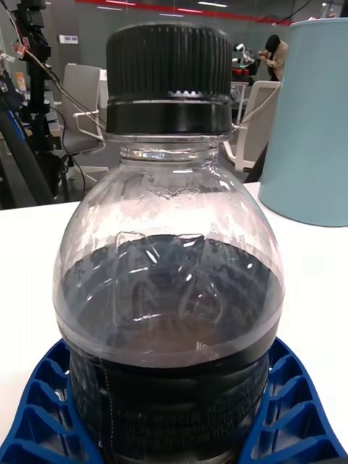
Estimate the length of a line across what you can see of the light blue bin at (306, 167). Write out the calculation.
True size ≈ 22.9 cm
Edges: (303, 22), (303, 222)
Size in pixels = 222 − 22 = 200 px
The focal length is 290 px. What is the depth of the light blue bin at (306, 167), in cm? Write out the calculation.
Distance = focal length × true size ÷ size in pixels = 290 × 22.9 ÷ 200 = 33.2 cm
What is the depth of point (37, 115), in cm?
63.9
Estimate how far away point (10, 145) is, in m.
0.57
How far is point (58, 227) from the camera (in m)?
0.35
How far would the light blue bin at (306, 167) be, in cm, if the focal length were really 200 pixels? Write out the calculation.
Distance = focal length × true size ÷ size in pixels = 200 × 22.9 ÷ 200 = 22.9 cm
